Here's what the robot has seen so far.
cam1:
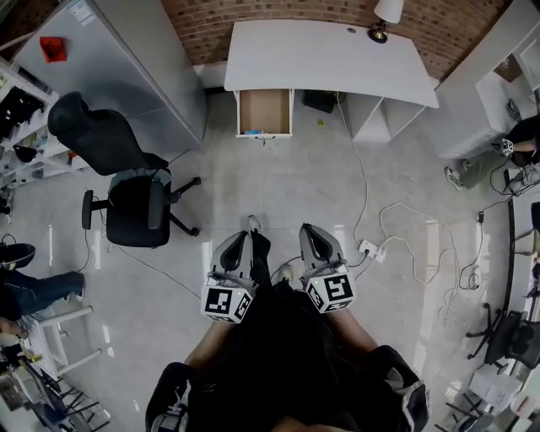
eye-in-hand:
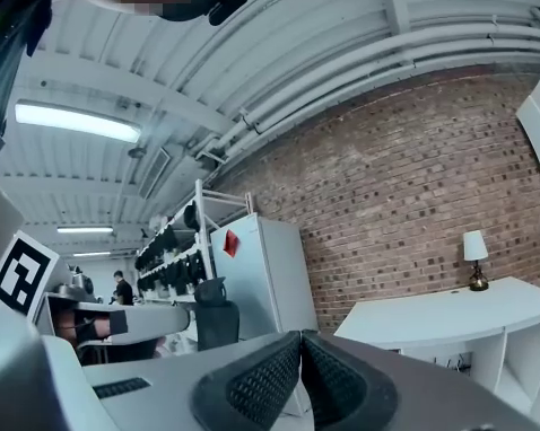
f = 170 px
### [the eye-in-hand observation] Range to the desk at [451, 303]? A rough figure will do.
About 53 centimetres from the camera.

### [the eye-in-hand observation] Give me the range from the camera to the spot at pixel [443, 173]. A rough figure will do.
It's about 85 centimetres away.

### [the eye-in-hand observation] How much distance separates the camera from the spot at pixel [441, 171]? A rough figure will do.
The spot at pixel [441, 171] sits about 86 centimetres away.

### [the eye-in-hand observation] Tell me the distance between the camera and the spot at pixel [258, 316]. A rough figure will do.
Around 98 centimetres.

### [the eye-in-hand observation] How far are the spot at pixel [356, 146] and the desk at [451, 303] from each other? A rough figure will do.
roughly 137 centimetres

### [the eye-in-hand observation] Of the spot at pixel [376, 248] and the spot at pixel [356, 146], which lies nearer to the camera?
Should be the spot at pixel [376, 248].

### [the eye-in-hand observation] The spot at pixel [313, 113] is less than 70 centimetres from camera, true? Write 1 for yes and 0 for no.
0

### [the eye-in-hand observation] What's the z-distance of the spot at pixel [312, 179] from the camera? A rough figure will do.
Its depth is about 153 centimetres.

